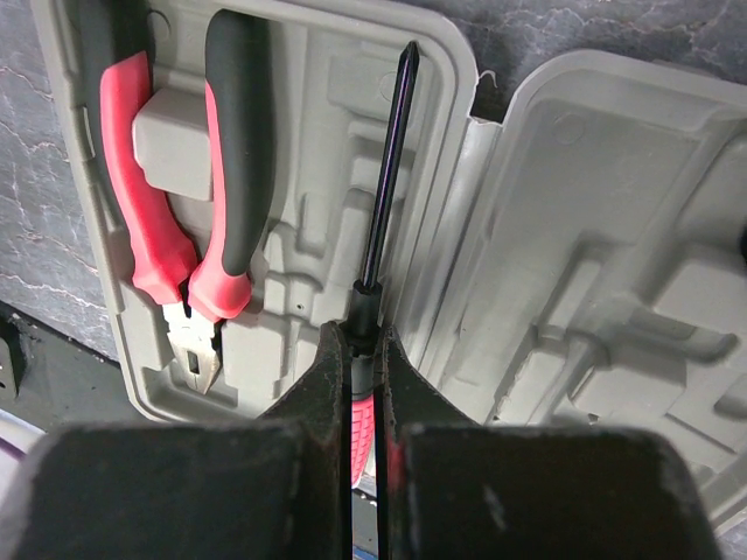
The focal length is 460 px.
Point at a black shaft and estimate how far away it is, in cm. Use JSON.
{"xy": [411, 57], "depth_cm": 10.4}
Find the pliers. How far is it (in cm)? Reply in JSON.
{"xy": [118, 46], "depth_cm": 12.5}
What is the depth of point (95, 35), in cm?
12.4
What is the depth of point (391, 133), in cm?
11.4
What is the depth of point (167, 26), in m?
0.13
